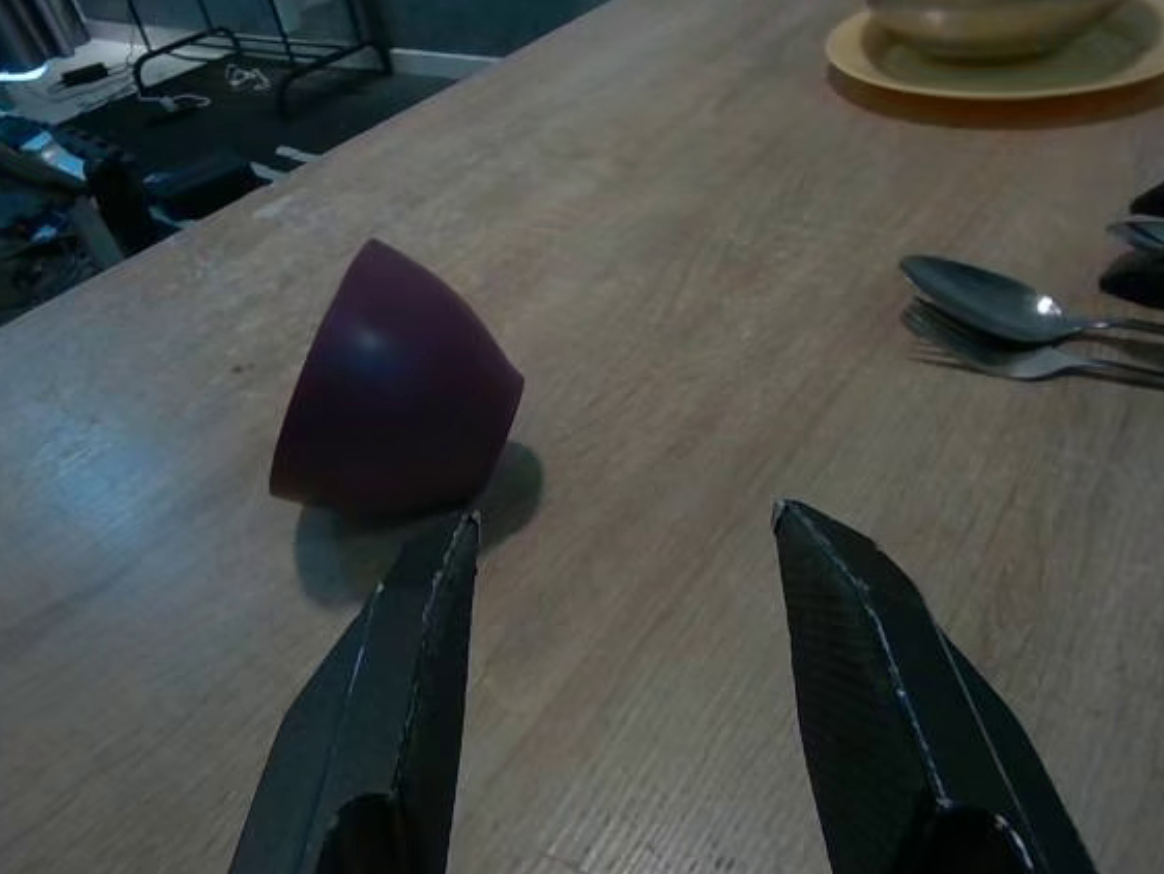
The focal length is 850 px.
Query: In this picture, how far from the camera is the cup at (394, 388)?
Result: approximately 228 millimetres
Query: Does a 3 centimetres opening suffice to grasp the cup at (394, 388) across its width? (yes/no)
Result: no
